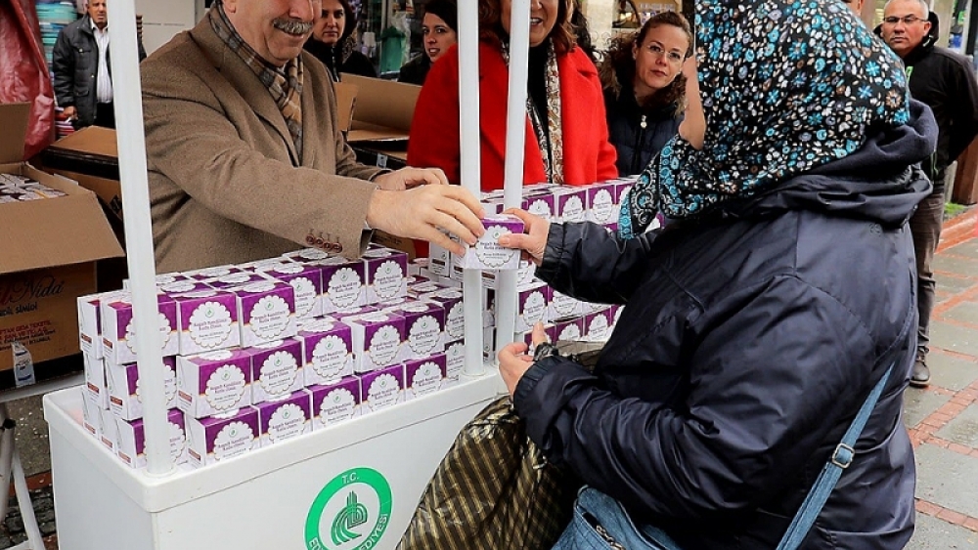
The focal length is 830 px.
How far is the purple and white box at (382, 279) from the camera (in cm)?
179.8
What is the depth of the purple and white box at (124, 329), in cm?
145.0
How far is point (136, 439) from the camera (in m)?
1.481
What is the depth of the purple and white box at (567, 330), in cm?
217.4
